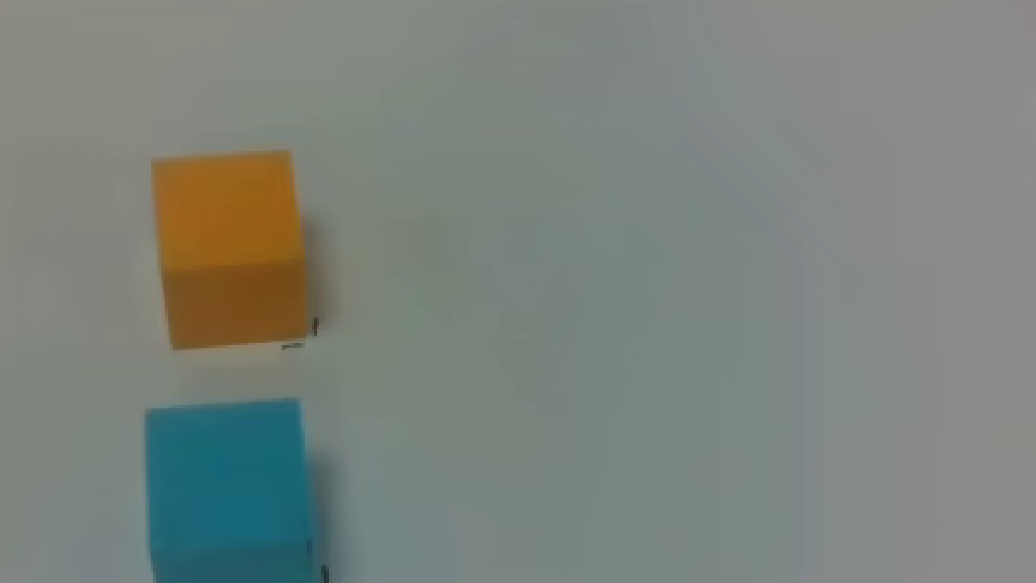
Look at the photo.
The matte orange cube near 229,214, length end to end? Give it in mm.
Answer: Around 54 mm.
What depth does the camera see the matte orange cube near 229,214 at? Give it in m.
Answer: Around 0.403 m.
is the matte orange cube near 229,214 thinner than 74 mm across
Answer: Yep.
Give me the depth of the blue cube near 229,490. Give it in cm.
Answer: Around 35.7 cm.
